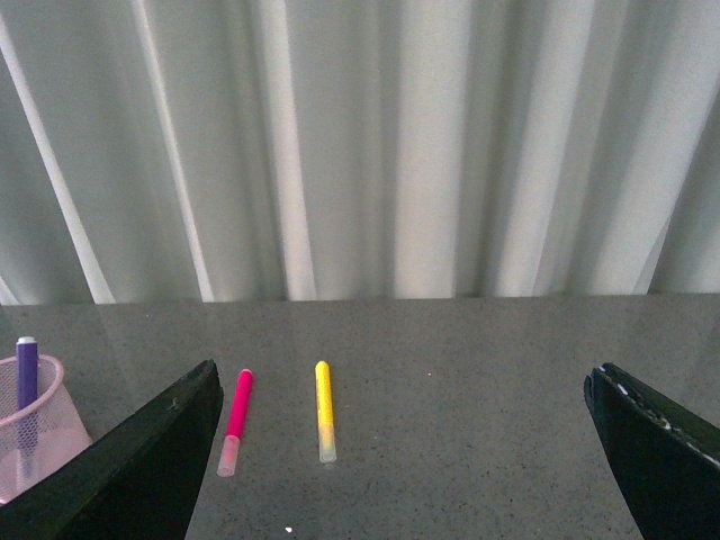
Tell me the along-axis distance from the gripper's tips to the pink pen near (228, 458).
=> 19.7 centimetres
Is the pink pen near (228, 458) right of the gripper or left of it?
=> left
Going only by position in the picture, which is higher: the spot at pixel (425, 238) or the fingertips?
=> the spot at pixel (425, 238)
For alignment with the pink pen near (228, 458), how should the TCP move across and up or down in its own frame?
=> left: 13.1 centimetres, then down: 28.4 centimetres
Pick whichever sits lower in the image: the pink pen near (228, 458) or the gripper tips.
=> the pink pen near (228, 458)
